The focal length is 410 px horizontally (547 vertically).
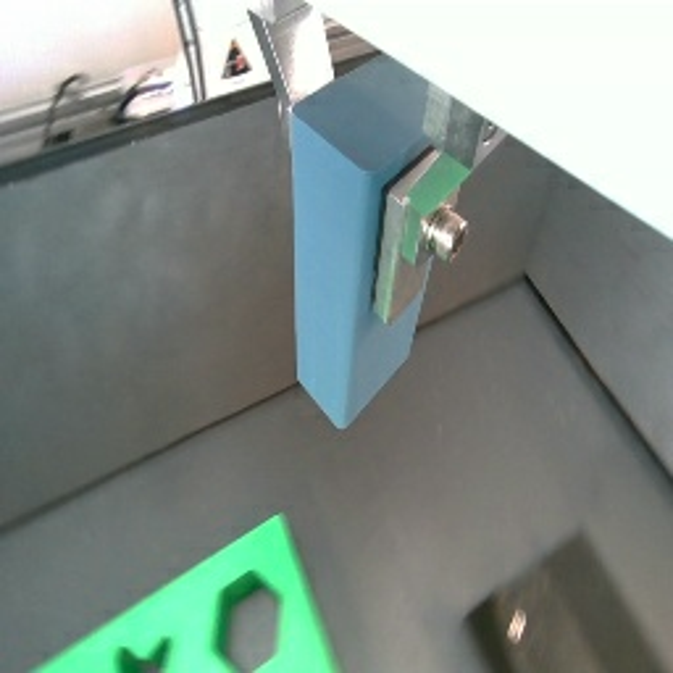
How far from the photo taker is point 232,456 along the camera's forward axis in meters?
0.400

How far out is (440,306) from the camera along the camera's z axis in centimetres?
46.6

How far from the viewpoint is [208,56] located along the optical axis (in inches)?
19.67

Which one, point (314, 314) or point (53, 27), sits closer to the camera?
point (314, 314)

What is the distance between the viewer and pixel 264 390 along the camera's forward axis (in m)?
0.419

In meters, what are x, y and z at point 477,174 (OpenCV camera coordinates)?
(0.161, -0.134, 0.445)

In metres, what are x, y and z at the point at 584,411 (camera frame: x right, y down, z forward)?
(0.262, 0.055, 0.418)

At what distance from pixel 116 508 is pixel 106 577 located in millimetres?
45

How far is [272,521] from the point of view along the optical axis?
322 mm

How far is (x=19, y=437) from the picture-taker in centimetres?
35.6

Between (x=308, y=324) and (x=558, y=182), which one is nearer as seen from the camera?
(x=308, y=324)

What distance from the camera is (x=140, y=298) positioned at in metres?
0.371

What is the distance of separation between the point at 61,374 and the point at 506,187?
0.471m

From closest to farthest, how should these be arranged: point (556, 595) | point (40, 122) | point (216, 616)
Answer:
point (216, 616)
point (556, 595)
point (40, 122)

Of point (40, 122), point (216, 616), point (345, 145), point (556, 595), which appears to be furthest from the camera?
point (40, 122)

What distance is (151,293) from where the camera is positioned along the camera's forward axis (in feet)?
1.224

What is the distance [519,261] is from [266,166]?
30.6cm

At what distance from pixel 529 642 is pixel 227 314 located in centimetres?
33.2

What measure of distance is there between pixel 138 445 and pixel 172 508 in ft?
0.188

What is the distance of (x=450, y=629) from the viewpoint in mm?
332

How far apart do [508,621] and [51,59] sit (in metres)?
0.888

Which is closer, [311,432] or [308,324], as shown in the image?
[308,324]

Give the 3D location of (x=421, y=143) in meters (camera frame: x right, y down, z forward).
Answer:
(0.029, -0.045, 0.125)
